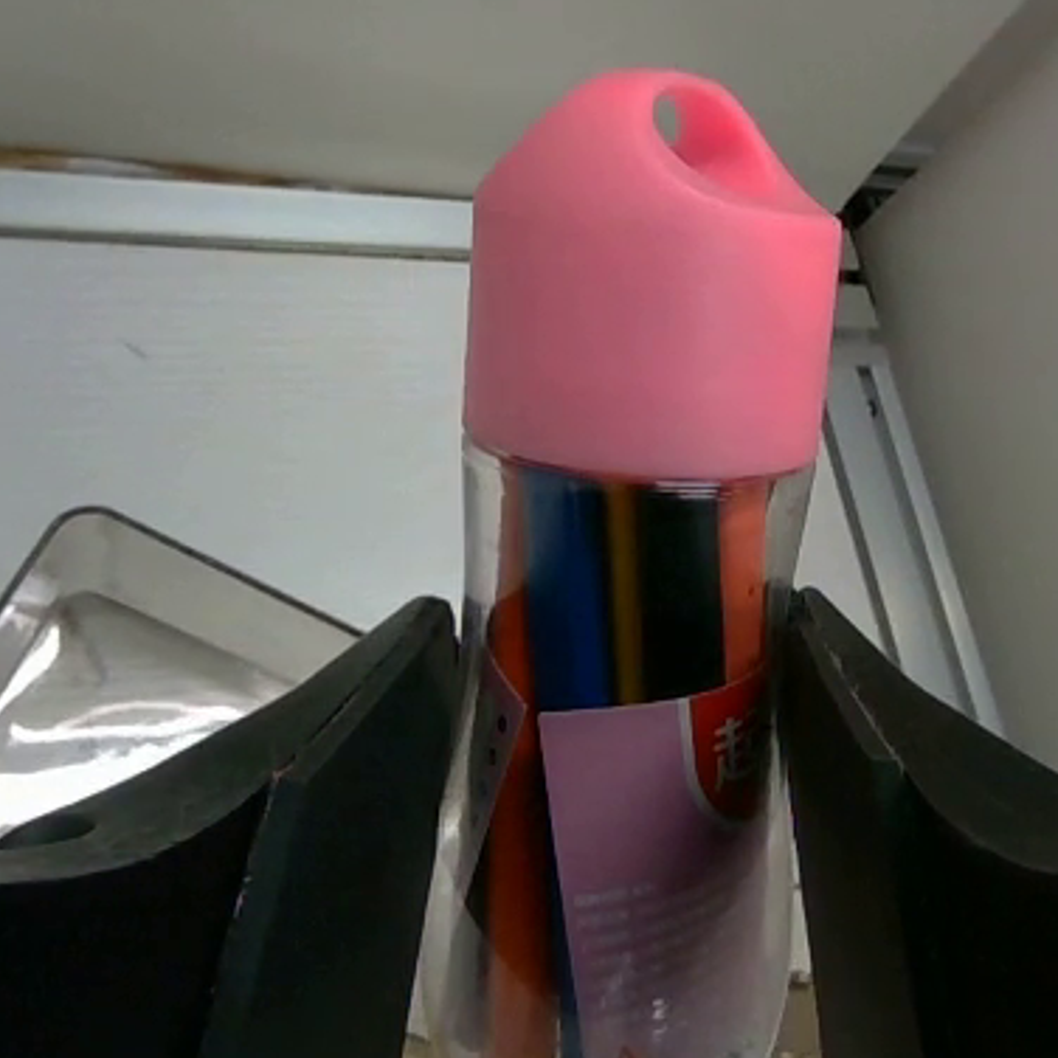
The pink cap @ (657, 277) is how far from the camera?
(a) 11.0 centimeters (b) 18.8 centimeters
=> (a)
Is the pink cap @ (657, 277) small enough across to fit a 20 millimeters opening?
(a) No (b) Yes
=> (a)
